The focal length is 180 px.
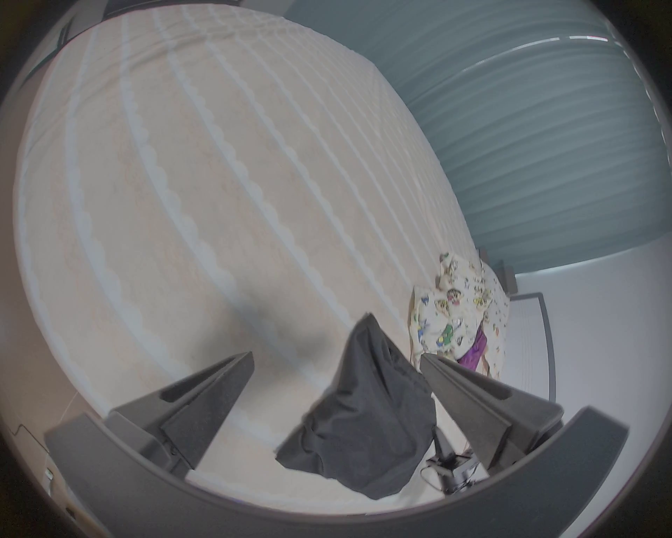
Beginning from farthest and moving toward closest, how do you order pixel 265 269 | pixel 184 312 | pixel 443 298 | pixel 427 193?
pixel 427 193
pixel 443 298
pixel 265 269
pixel 184 312

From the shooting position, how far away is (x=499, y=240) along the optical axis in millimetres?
1226

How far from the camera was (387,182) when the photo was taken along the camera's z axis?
1.169ft

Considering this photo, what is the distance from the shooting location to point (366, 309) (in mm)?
245

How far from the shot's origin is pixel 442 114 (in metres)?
0.916

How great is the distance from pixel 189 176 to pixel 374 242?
0.254 m

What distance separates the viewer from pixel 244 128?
6.65 inches

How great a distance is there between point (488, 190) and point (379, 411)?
1599 millimetres

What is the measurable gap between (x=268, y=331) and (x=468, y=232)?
1.266 m

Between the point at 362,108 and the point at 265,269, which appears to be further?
the point at 362,108

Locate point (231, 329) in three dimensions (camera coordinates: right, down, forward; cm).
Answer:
(-8.6, 5.1, 13.6)

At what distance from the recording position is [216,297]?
0.435ft

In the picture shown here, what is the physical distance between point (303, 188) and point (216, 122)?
133mm

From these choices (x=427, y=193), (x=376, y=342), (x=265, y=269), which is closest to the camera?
(x=265, y=269)

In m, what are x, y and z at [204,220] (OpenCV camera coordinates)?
(-0.113, -0.042, 0.135)

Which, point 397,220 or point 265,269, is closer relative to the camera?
point 265,269

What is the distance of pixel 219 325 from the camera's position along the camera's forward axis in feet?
0.425

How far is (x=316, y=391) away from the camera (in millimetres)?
173

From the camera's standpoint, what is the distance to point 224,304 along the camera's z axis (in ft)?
0.447

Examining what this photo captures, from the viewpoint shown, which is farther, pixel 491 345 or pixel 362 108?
pixel 491 345

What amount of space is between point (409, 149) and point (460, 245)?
0.476 meters

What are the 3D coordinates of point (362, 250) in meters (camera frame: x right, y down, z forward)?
(0.039, -0.027, 0.261)

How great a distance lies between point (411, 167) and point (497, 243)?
1414mm
